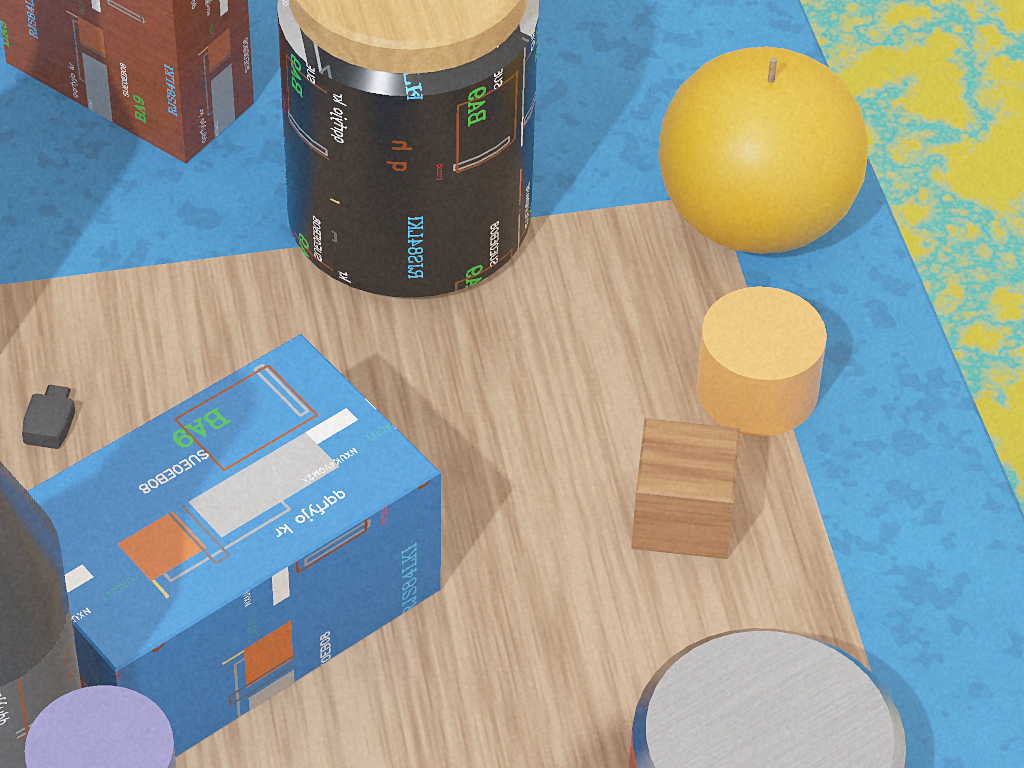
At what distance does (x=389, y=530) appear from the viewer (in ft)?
3.301

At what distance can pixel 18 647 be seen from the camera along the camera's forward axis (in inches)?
34.54

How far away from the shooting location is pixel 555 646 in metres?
1.039

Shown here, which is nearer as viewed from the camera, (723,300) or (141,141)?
(723,300)

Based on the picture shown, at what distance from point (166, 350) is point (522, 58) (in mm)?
167

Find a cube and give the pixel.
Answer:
(685,488)

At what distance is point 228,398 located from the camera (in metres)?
1.022

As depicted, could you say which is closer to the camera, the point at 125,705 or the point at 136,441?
the point at 125,705

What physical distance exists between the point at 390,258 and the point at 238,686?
0.601 ft

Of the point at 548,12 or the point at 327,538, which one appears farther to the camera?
the point at 548,12

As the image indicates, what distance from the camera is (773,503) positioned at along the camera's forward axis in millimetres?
1080

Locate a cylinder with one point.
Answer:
(761,360)

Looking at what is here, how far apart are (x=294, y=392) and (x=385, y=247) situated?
0.339ft

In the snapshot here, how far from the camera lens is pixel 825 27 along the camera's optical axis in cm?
221.3

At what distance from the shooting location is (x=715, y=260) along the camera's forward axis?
1152mm

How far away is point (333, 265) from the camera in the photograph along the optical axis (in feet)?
3.705

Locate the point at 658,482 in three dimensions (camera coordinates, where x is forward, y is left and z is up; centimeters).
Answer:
(104.3, -4.8, -3.3)

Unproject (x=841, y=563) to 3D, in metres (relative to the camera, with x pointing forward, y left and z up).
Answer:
(1.064, -0.111, -0.060)

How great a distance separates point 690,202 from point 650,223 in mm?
42
